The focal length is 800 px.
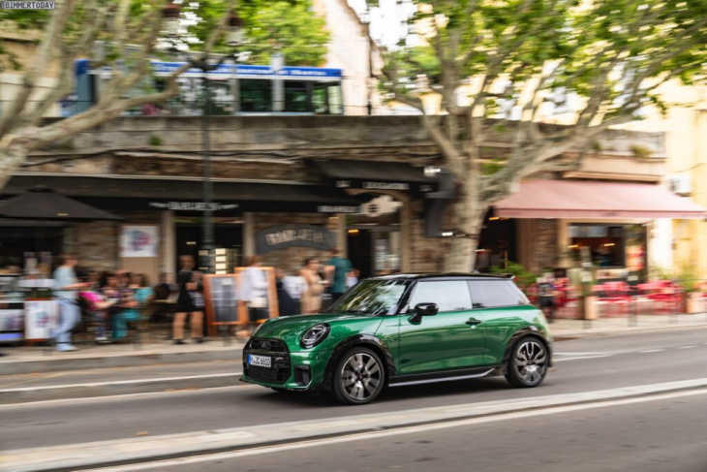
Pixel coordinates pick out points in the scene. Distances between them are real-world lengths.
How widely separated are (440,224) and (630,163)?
320 inches

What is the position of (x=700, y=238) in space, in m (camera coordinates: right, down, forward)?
(13.45, 0.11, 30.98)

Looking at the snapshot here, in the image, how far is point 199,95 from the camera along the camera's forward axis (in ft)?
67.8

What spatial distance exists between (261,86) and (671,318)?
12.7 meters

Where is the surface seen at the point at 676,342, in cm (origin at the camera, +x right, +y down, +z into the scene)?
(661, 218, 1638)

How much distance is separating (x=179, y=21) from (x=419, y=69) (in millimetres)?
5335

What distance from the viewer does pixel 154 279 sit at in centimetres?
1967

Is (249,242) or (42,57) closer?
(42,57)

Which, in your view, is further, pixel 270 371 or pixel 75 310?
pixel 75 310

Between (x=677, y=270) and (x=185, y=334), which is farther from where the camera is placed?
(x=677, y=270)

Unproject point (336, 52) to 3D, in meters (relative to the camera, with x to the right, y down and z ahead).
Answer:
(-0.89, -9.56, 41.78)

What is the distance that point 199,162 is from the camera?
19797mm

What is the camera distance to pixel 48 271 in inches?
693

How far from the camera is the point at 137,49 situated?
61.1 feet

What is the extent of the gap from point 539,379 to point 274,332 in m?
3.59

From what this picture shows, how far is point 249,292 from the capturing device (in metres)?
16.2

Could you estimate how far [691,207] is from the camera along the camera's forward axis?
25656 millimetres

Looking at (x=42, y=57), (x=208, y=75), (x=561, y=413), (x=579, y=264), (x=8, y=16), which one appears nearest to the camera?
(x=561, y=413)

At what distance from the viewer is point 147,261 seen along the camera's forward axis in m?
19.5

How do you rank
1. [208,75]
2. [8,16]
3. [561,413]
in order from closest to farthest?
[561,413] → [8,16] → [208,75]

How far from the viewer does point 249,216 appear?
20.8 m

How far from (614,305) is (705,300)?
3044mm

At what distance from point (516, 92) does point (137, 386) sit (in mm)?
11796
